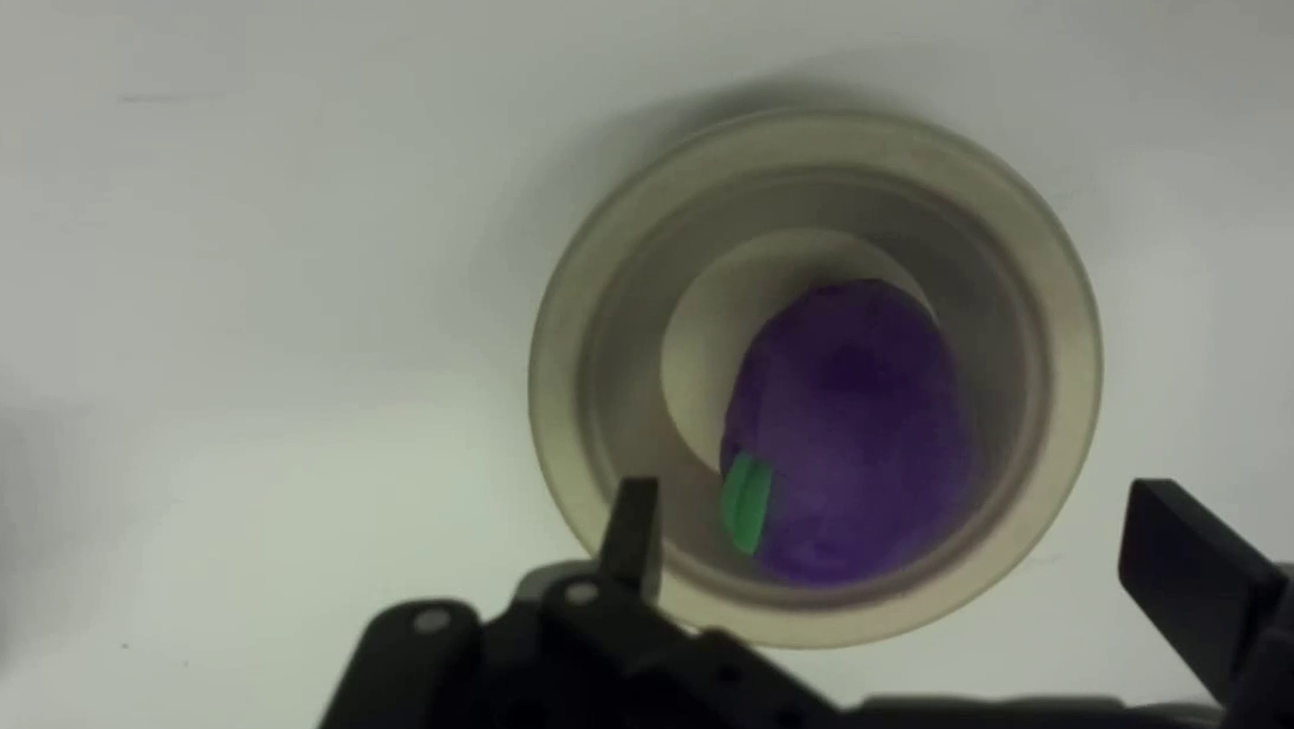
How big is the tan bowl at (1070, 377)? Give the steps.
True size: about 16.0 cm
Edges: (529, 378), (1101, 378)
Size in pixels = 1101 - 529 = 572 px
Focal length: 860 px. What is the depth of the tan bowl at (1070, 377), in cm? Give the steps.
Distance from the camera = focal length * true size / size in pixels = 860 * 16.0 / 572 = 24.1 cm
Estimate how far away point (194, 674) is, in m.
0.315
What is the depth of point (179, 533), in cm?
29.4
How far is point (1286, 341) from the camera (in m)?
0.272
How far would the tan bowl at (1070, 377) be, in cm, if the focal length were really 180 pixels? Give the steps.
Distance from the camera = focal length * true size / size in pixels = 180 * 16.0 / 572 = 5.0 cm
